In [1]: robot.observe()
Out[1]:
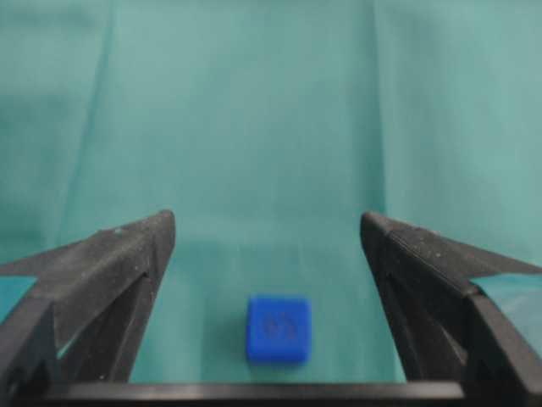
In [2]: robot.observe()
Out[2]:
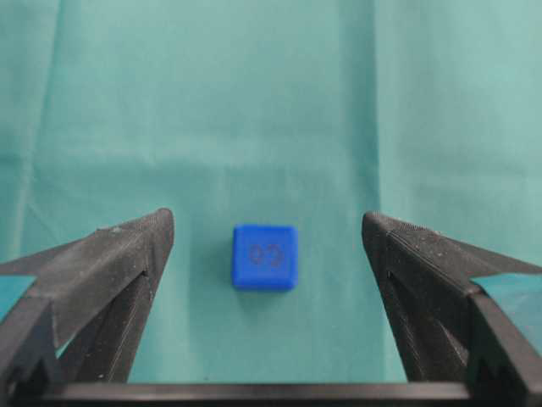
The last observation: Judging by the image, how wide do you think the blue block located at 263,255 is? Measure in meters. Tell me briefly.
Probably around 0.038m.
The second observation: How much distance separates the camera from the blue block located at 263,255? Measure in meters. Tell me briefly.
About 0.320m.
